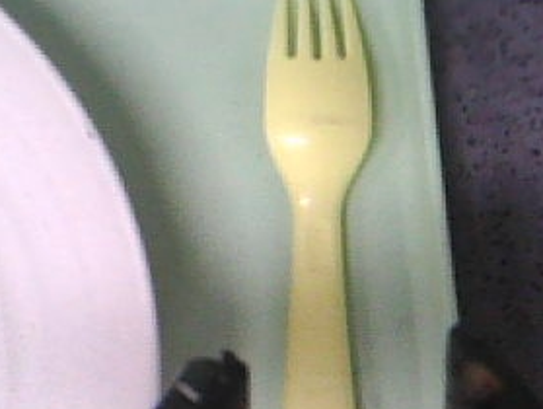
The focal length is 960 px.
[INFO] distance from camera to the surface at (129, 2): 24.1 cm.
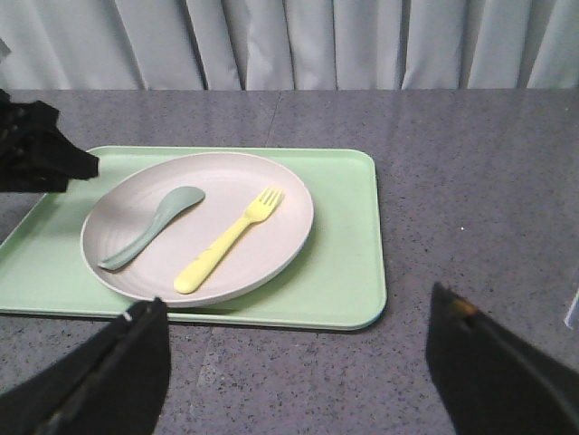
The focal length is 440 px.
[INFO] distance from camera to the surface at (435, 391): 32.4 cm.
